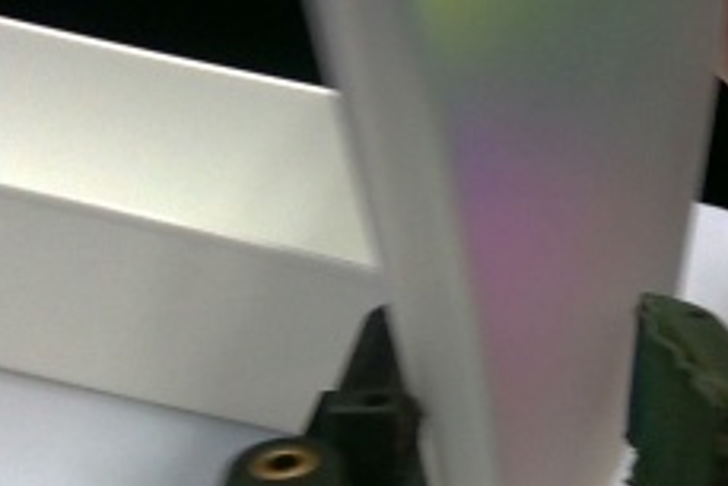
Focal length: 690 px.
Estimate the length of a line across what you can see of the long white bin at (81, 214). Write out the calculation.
Real size ≈ 12.4 cm
Opposite edges: (38, 373), (111, 44)
Size in pixels = √((111 − 38)² + (373 − 44)²) = 337 px
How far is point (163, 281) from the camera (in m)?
0.206
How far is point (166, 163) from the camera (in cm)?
28.4
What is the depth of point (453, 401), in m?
0.087
